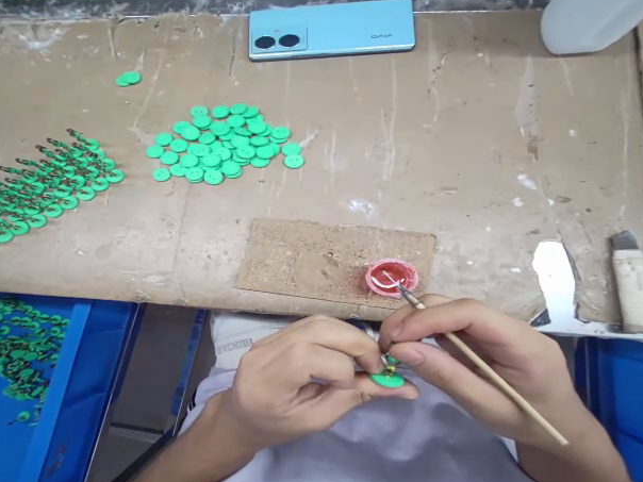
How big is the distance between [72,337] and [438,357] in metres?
0.420

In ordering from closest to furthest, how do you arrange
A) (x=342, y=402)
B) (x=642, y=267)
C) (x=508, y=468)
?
(x=342, y=402), (x=508, y=468), (x=642, y=267)

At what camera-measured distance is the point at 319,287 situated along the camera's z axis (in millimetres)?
291

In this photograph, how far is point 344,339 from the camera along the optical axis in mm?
173

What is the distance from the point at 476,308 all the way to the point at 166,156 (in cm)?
30.7

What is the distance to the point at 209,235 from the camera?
303mm

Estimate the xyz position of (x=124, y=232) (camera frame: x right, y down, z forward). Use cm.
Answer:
(-18.9, -1.0, 30.4)

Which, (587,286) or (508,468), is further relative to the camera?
(587,286)

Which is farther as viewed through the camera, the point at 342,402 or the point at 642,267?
the point at 642,267

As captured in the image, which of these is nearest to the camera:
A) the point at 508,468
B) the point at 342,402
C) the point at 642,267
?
the point at 342,402

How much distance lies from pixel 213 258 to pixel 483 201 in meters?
0.248

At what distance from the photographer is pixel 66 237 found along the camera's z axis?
303mm

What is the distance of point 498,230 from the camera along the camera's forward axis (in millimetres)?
309

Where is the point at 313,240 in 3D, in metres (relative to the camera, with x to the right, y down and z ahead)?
(-0.009, -0.001, 0.301)

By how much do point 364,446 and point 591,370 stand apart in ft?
1.288

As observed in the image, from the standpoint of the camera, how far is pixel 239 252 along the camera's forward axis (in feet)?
0.984

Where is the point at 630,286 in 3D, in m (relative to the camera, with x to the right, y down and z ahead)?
(0.238, 0.048, 0.289)

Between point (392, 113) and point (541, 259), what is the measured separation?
21.6 cm

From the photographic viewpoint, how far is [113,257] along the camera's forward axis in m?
0.298

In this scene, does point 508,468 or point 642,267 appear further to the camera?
point 642,267

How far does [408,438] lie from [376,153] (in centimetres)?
34.6

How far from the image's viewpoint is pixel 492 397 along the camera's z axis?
6.74 inches

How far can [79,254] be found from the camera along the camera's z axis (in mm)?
299
